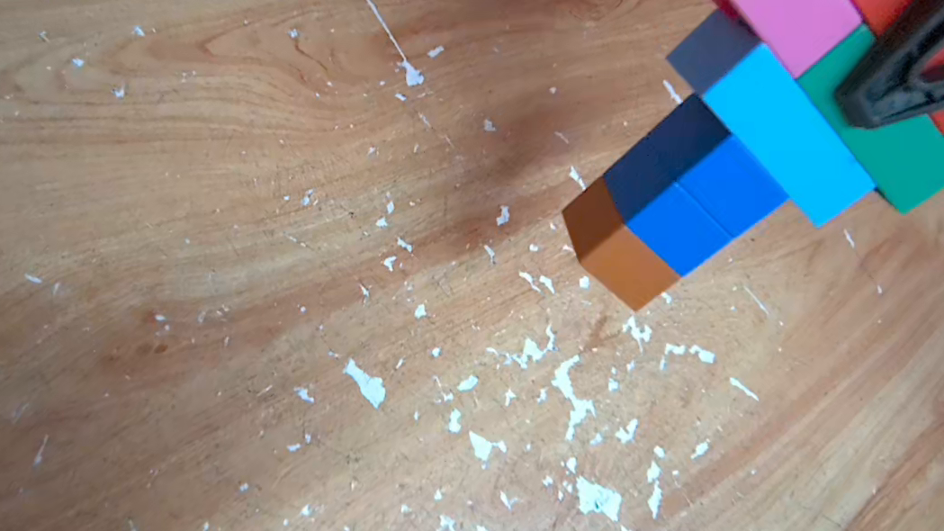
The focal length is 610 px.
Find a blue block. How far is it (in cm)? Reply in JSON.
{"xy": [732, 68], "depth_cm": 16.5}
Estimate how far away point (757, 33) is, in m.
0.16
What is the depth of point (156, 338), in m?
0.21
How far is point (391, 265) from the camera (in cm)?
25.6
